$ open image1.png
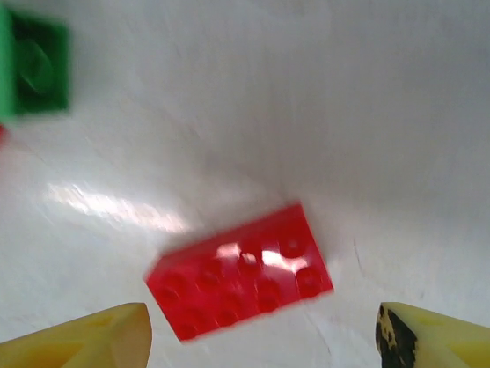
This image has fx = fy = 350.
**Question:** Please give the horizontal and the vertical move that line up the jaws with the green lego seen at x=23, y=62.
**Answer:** Left by 73 mm, then up by 62 mm.

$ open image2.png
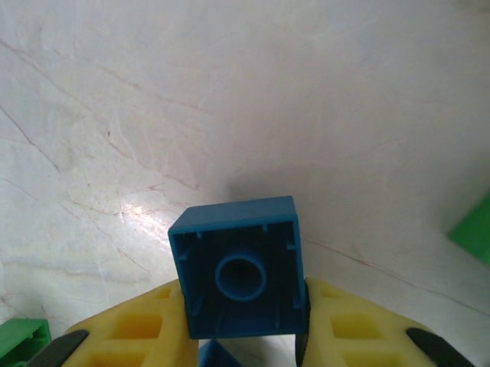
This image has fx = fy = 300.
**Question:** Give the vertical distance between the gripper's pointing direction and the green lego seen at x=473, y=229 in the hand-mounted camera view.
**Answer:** Up by 23 mm.

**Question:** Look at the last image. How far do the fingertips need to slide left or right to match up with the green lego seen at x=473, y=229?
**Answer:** Right by 66 mm.

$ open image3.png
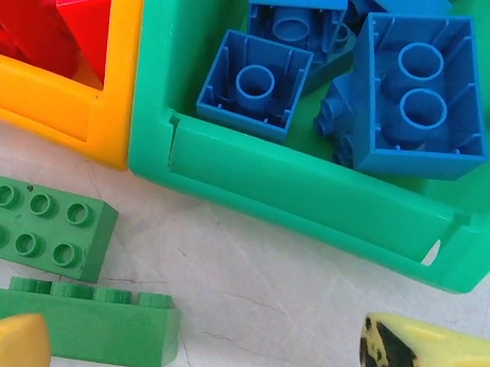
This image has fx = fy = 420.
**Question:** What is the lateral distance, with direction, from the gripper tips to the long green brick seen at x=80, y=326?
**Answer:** Left by 40 mm.

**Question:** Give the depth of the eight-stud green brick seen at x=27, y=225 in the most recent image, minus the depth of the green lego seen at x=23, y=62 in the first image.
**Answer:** 59 mm.

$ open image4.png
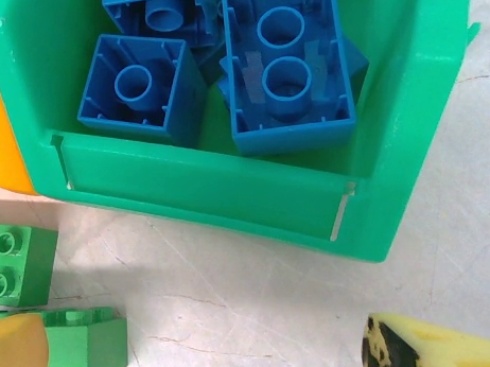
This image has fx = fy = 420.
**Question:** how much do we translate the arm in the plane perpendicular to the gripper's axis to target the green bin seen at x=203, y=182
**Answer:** Left by 0 mm, then up by 15 mm.

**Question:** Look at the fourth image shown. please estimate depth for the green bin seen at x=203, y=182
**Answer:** 128 mm.

